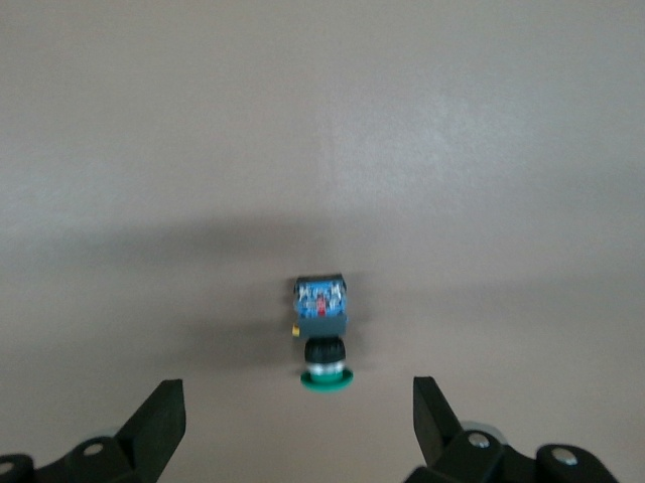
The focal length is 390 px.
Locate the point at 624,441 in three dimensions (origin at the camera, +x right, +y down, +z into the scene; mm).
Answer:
(234, 155, 302)

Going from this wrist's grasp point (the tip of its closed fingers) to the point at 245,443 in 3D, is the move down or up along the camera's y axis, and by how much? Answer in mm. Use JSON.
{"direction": "down", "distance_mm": 98}

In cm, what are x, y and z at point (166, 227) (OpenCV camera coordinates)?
(-11.5, -1.1, 28.4)

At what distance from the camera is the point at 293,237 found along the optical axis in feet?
0.932

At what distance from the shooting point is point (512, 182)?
277mm

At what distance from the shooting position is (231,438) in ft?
1.001

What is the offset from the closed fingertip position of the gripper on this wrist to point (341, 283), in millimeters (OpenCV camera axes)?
(22, -33, 99)

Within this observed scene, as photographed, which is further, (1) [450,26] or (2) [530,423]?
(2) [530,423]

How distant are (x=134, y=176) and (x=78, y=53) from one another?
3.59 inches

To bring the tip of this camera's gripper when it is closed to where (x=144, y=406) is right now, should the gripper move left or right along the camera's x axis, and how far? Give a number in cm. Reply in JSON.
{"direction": "left", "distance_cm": 4.9}

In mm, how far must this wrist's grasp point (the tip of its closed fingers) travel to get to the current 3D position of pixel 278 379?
145

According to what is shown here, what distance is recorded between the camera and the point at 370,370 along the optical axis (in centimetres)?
29.7

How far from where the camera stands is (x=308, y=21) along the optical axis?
0.264m

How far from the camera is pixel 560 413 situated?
30.0 centimetres

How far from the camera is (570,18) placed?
0.262m

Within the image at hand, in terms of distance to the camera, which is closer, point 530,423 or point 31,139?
point 31,139

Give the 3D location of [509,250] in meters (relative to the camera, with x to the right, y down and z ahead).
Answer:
(0.135, 0.005, 0.283)

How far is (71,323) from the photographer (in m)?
0.294

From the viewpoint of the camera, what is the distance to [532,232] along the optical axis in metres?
0.282

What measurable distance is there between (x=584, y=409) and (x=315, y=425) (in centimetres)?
20.8

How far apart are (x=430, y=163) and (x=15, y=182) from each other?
0.983 ft

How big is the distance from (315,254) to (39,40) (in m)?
0.242

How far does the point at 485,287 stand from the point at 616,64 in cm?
17.7

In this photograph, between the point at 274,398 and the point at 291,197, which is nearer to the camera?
the point at 291,197

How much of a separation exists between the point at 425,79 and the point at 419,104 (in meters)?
0.017
